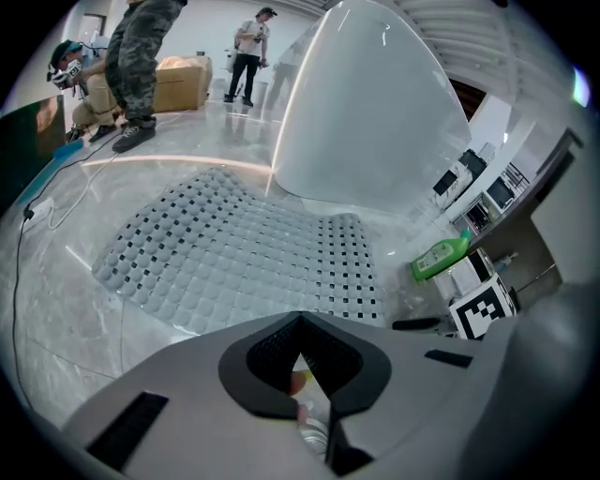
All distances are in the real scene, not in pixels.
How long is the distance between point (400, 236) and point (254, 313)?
626 mm

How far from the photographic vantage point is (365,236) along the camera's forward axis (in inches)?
13.89

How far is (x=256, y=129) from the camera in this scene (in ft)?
2.593

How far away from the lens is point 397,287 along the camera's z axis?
0.354 metres

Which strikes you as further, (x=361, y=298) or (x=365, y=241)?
(x=365, y=241)

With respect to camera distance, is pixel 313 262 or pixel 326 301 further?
pixel 313 262

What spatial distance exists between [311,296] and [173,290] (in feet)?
0.798

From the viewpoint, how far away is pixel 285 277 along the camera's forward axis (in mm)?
265

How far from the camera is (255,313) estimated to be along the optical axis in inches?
8.25

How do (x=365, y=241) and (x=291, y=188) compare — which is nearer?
(x=365, y=241)

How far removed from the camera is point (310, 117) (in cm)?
27.8

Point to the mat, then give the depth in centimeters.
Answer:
(245,253), 26.7 centimeters

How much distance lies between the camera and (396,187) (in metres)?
0.487

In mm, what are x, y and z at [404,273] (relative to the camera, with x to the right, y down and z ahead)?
(355, 107, 403)

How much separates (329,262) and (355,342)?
25.5 centimetres

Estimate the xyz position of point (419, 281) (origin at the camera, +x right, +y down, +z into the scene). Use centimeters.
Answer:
(43.7, 14.6, 40.9)

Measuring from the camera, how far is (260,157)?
21.29 inches

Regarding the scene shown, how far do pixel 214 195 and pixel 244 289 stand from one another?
0.222 m
